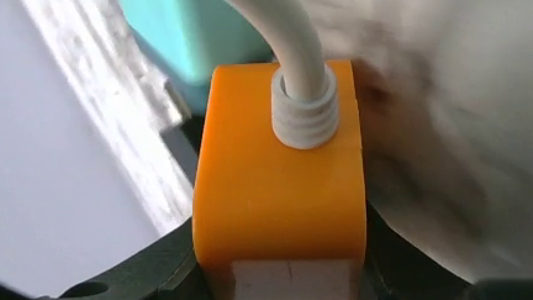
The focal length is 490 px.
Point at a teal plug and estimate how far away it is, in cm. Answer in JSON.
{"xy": [185, 29], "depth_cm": 11.6}
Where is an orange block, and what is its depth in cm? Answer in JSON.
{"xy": [279, 211], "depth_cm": 8.7}
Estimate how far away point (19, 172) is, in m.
0.553
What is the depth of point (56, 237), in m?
0.609
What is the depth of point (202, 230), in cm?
8.6
